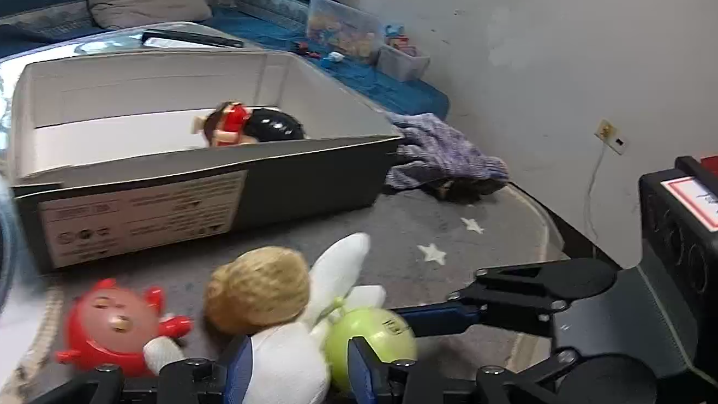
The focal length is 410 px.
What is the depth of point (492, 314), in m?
0.198
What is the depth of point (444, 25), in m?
1.680
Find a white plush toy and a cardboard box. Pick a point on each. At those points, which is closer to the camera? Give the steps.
White plush toy: at (288, 386), depth ~ 16.5 cm
Cardboard box: at (109, 167), depth ~ 19.1 cm
Depths: 16.5 < 19.1
Answer: white plush toy
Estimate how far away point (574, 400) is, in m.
0.116
